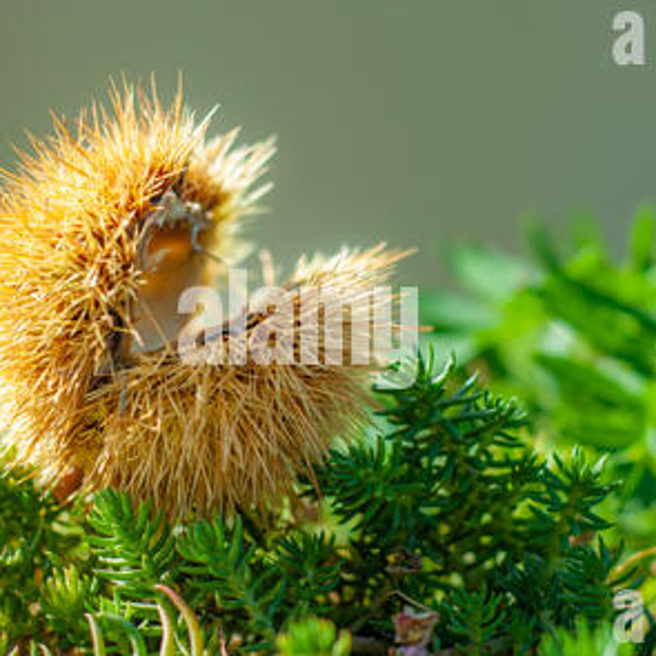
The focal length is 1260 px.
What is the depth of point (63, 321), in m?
0.205
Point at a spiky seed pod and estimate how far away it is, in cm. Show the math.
Location: (123, 319)
Opposite edges: (21, 167), (279, 492)
Apparent size = √((279 - 21)² + (492 - 167)²) = 415 px
Physical size ≈ 6.9 cm
Depth = focal length × physical size / apparent size = 1260 × 6.9 / 415 = 20.9 cm
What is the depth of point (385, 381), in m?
0.217
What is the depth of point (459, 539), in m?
0.224
